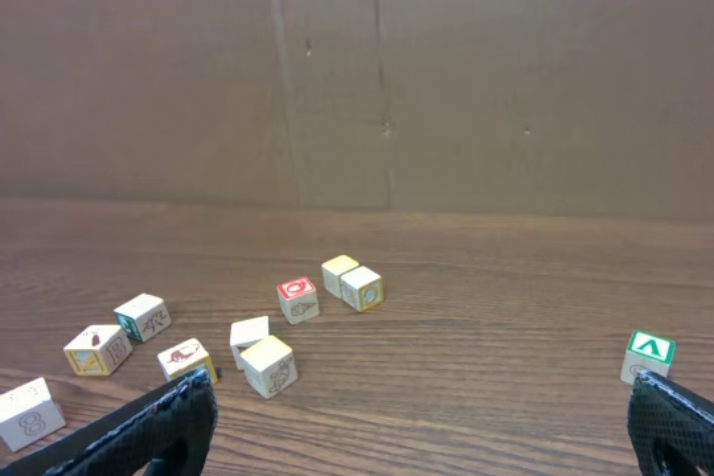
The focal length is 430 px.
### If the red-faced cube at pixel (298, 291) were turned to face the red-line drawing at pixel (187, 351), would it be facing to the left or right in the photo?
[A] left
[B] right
[A]

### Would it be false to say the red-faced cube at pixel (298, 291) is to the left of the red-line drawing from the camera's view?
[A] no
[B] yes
[B]

